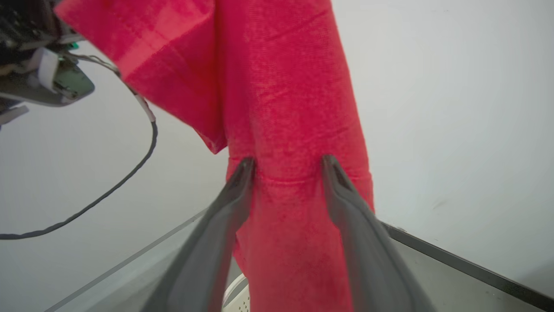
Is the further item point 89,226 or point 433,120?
point 89,226

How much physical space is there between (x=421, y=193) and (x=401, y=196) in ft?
0.164

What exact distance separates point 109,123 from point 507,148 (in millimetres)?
843

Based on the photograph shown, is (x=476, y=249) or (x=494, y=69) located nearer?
(x=494, y=69)

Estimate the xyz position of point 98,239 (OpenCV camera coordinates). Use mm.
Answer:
(-454, 222, 531)

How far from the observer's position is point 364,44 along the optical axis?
487 mm

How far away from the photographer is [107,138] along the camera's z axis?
1.658ft

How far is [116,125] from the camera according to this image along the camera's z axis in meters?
0.512

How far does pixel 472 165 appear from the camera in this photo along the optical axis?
0.427 meters

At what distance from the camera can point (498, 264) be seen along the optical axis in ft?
1.450

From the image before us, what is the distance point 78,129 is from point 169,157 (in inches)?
8.01

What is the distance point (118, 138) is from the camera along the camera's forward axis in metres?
0.520

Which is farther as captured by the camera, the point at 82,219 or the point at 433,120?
the point at 82,219

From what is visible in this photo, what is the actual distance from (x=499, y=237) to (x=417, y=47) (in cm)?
43.6

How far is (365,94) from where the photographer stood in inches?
20.43

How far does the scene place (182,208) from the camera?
0.650m

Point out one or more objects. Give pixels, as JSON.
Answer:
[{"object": "garment", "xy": [281, 86]}]

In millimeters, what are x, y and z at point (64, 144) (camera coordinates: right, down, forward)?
(-469, -20, 459)
